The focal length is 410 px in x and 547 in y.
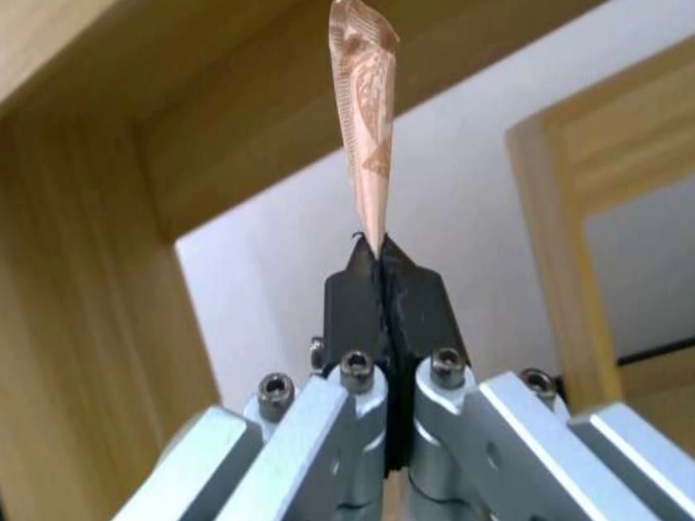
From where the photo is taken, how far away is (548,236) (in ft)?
1.739

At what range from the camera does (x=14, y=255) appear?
0.516m

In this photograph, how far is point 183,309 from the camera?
2.598ft

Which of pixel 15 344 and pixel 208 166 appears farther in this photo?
pixel 208 166

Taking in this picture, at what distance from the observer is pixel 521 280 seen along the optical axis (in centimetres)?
89.6

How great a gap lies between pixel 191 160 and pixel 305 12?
11.39 inches

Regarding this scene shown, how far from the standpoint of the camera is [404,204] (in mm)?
938

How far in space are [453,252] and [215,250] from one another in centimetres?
62.5

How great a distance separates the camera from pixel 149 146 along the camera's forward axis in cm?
74.5

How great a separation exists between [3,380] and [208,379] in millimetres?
365

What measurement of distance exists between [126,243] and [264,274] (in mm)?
409

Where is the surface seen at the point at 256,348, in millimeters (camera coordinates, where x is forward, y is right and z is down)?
(1108, -250, 181)

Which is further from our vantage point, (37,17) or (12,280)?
(12,280)

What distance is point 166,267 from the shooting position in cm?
77.2

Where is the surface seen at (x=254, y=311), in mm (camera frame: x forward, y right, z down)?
(1094, -254, 104)

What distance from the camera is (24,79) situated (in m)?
0.381

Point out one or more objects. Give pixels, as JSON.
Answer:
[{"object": "stick", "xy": [369, 122]}]

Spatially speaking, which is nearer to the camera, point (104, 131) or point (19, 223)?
point (19, 223)
